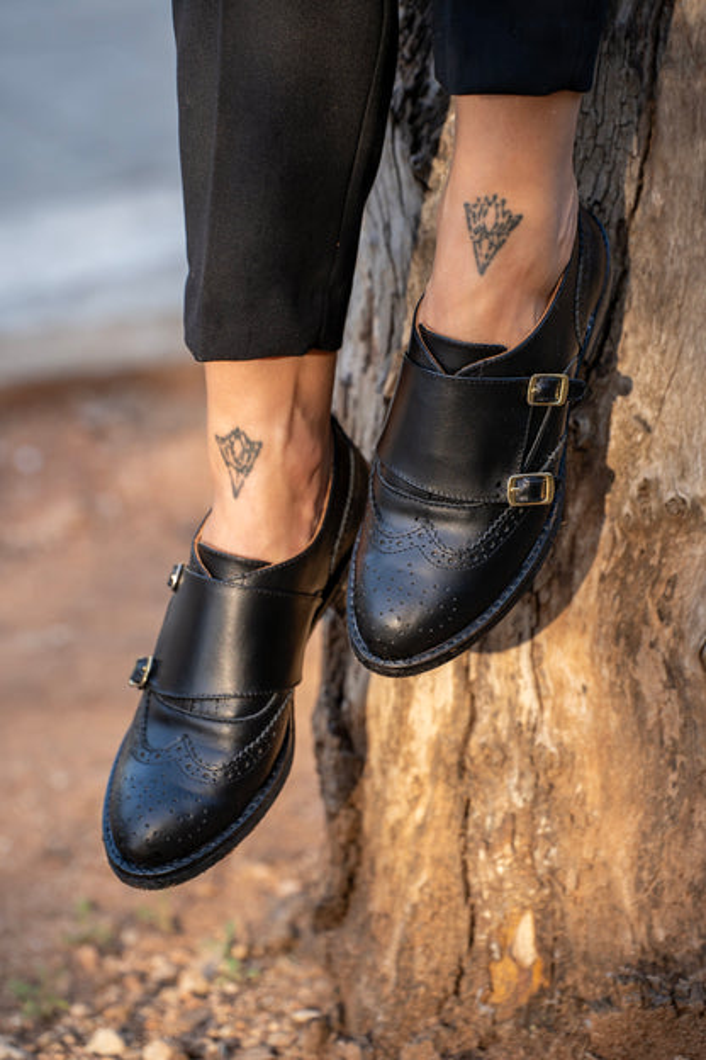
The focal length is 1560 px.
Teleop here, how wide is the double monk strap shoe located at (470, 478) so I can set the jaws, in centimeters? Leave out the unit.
8.7
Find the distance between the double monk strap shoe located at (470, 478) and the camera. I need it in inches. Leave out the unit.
27.2
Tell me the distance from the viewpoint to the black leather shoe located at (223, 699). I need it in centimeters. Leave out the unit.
72.9
